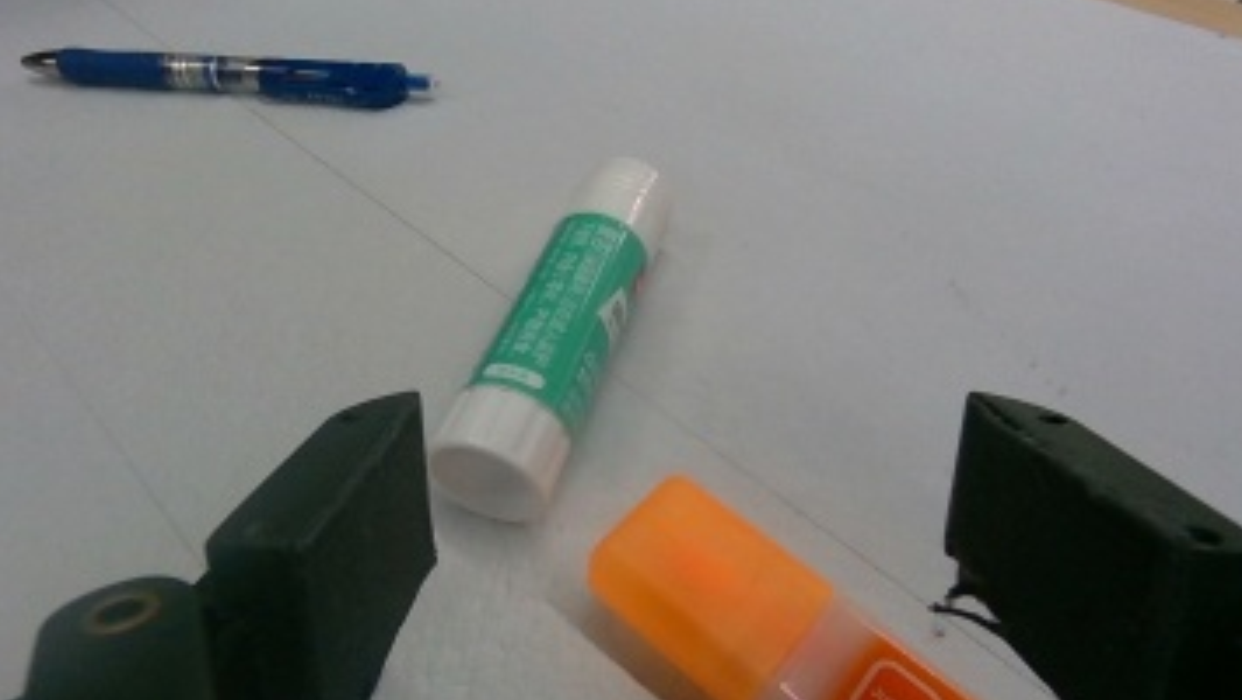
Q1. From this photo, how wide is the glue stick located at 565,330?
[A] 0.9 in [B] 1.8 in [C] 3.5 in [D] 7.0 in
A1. A

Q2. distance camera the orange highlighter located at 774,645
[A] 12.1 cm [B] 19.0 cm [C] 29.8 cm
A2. A

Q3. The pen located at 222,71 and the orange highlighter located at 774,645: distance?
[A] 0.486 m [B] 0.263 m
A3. B

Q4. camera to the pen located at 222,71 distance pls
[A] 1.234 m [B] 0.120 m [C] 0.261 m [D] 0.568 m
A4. C

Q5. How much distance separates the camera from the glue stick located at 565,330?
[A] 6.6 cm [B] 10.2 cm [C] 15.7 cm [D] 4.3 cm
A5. C

